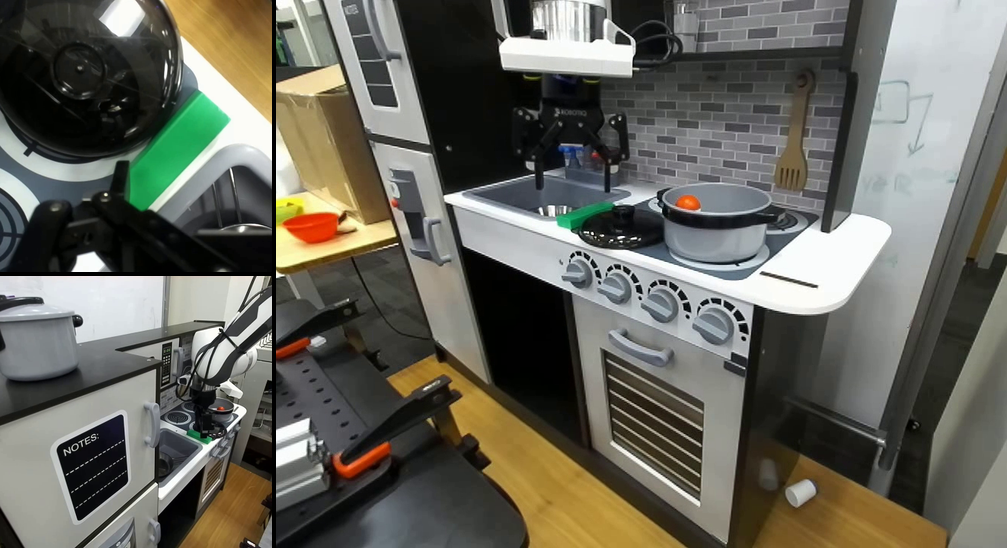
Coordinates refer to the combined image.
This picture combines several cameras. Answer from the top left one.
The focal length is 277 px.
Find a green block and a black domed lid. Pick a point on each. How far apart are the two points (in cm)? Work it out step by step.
Green block: at (173, 151), depth ≈ 18.4 cm
Black domed lid: at (80, 124), depth ≈ 17.9 cm
Difference across the image ≈ 6.3 cm
Depth difference = 18.4 − 17.9 = 0.5 cm
Total distance = √(difference across the image² + depth difference²) = √(6.3² + 0.5²) = 6.3 cm
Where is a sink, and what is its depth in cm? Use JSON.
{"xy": [242, 153], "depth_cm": 20.2}
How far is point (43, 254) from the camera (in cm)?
8.4
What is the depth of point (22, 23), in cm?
15.9
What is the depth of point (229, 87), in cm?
18.9
